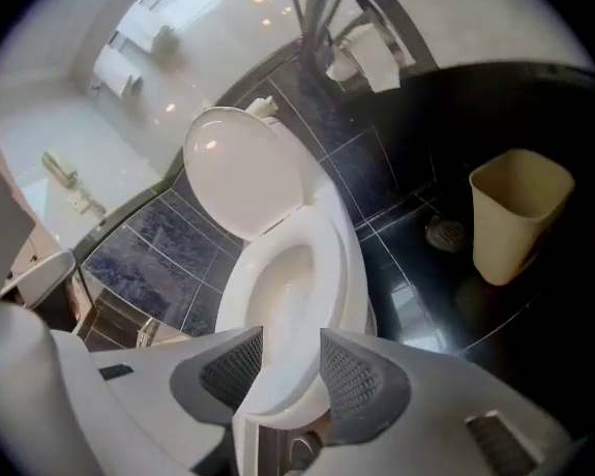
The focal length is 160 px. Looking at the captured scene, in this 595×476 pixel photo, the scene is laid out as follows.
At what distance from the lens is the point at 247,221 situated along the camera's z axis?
522 millimetres

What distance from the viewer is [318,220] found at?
360 mm

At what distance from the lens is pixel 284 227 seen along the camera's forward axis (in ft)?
1.447

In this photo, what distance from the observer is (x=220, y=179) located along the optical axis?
472mm

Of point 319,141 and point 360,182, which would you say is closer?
point 319,141

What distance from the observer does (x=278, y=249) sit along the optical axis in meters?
0.425

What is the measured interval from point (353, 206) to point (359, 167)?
0.198 m

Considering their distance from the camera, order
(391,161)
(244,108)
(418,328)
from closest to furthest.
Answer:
(418,328), (244,108), (391,161)

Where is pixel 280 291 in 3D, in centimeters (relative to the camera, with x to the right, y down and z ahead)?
(-4.9, 15.7, 44.1)

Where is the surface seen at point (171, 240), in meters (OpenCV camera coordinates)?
(-0.549, 0.002, 0.569)

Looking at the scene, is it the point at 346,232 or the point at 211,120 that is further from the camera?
the point at 211,120

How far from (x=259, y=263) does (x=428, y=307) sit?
0.560m

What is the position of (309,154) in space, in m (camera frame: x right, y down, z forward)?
(0.045, -0.298, 0.528)

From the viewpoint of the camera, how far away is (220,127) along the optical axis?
399 millimetres

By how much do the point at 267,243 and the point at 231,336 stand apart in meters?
0.378

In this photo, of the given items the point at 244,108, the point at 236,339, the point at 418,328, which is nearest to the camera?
the point at 236,339

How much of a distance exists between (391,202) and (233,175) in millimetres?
760

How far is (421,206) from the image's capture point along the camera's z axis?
646mm

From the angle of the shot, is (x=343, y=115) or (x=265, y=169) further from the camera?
(x=343, y=115)

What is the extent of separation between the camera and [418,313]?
0.402 meters

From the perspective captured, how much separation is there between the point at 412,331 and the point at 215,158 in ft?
2.734

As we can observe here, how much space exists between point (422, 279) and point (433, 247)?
143mm

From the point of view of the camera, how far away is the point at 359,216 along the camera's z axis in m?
0.814
